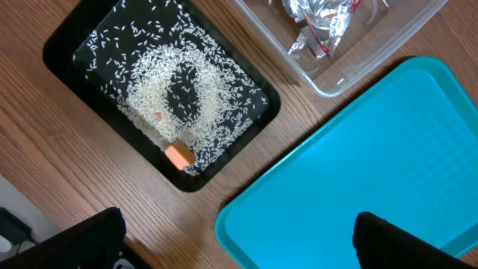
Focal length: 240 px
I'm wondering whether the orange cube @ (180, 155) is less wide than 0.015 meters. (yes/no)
no
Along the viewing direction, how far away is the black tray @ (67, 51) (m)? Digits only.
0.326
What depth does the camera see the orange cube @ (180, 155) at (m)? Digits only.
0.323
